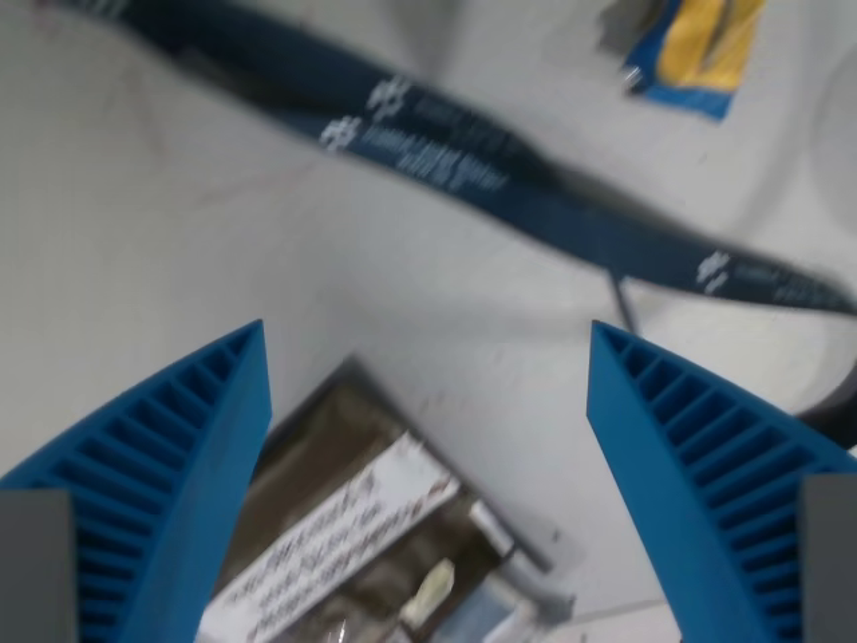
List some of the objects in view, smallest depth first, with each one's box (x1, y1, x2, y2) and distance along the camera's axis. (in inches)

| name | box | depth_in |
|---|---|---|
| blue and yellow packet | [625, 0, 765, 121] | 10.1 |
| dark blue lanyard | [121, 0, 857, 315] | 11.2 |
| brown package with label | [200, 383, 502, 643] | 14.1 |

